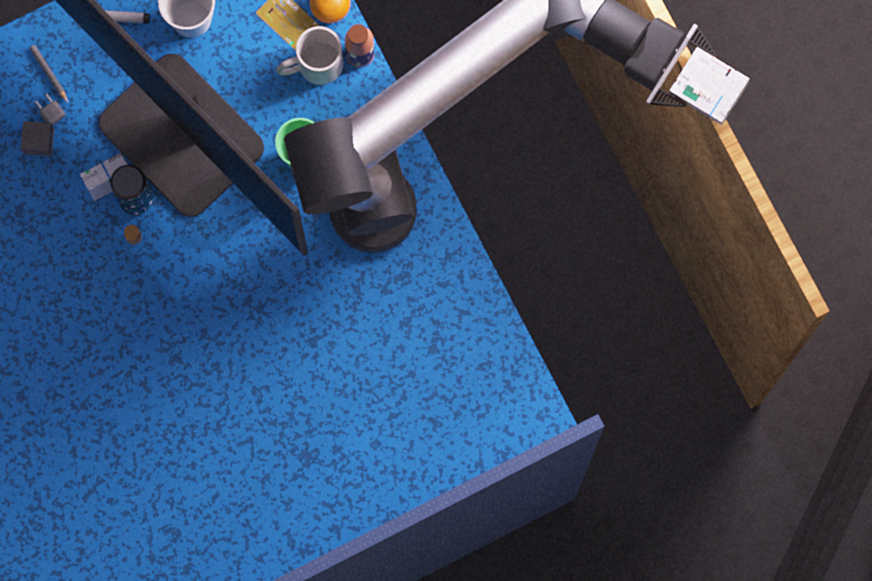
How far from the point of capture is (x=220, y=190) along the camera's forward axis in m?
5.09

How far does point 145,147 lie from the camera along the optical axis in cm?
510.1

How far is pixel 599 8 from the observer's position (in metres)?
4.81

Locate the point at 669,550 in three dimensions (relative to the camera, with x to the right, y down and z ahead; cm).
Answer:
(40.6, 45.1, 578.6)

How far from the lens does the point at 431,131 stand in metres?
5.91

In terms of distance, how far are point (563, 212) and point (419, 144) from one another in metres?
0.82

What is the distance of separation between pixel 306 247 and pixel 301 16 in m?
0.42

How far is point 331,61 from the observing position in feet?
16.83

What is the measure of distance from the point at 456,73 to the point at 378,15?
122.7cm

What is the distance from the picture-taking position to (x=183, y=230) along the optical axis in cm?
509.0

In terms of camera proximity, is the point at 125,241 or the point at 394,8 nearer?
the point at 125,241

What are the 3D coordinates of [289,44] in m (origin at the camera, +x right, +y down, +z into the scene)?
(-0.226, -0.380, 5.137)

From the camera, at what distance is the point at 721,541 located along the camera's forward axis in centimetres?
578.9

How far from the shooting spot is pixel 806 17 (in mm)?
5942

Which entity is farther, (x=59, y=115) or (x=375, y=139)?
(x=59, y=115)

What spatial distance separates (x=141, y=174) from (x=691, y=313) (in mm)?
1273

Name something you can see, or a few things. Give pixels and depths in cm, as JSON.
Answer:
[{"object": "mug", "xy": [316, 56], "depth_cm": 513.1}, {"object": "charger", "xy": [51, 112], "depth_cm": 510.6}]

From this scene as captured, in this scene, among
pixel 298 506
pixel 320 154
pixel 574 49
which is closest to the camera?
pixel 320 154
